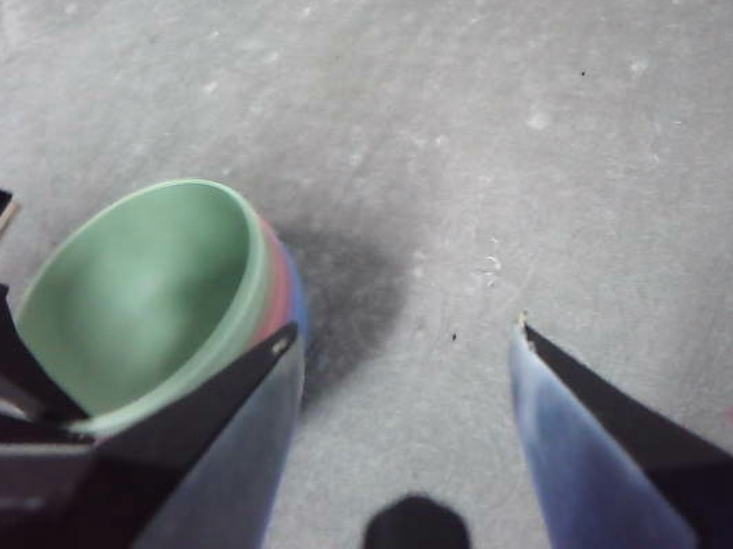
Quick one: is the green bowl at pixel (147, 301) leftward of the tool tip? Yes.
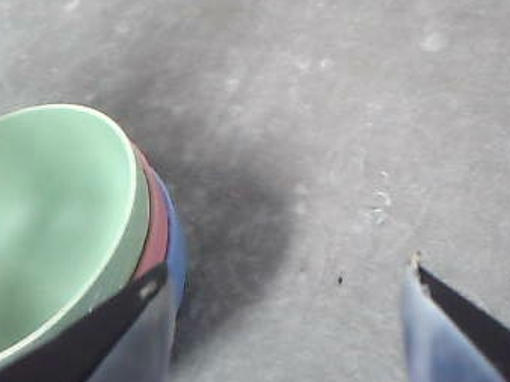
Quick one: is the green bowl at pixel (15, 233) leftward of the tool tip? Yes.
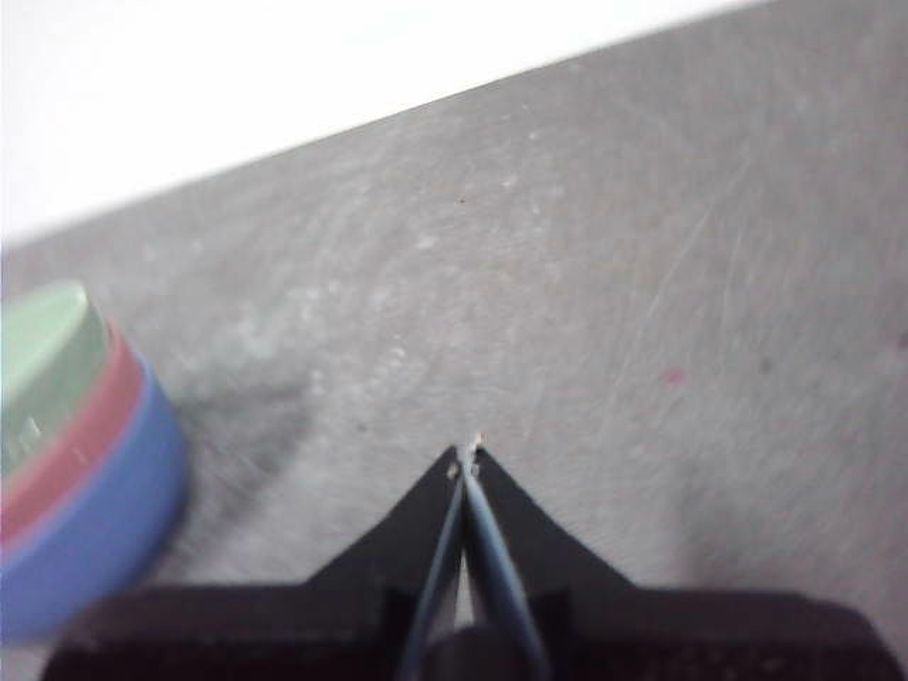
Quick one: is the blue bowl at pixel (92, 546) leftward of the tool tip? Yes.
